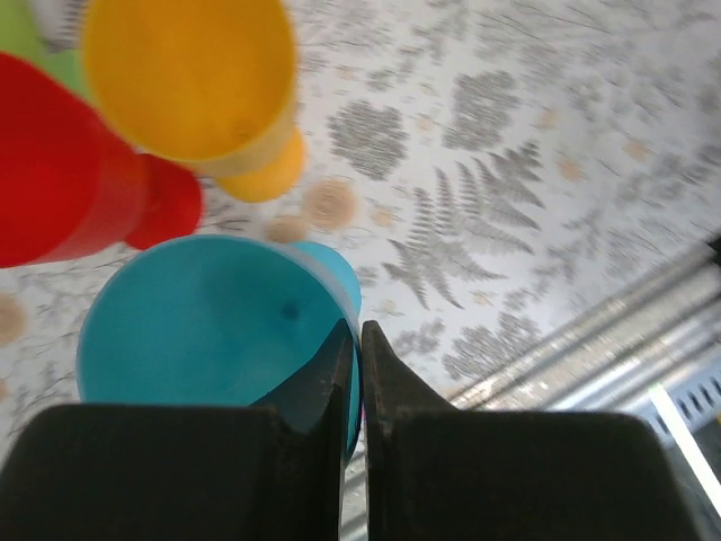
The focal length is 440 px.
<question>Relative to the camera, is point column 385, row 386 nearer than point column 266, row 504? Return a boolean.</question>
<answer>False</answer>
<question>When you look at this picture and think about how far things are from the camera, which would you say is nearer, point column 285, row 354 or point column 683, row 410? Reply in plain English.</question>
<answer>Point column 285, row 354 is the nearer one.</answer>
<question>Between point column 285, row 354 and point column 566, row 392, what's the distance in m? Reply in plain English.</question>
<answer>About 0.263 meters, straight-line.</answer>
<question>Between point column 39, row 132 and point column 566, row 392, which is nearer the lens? Reply in plain English.</question>
<answer>Point column 39, row 132, I think.</answer>
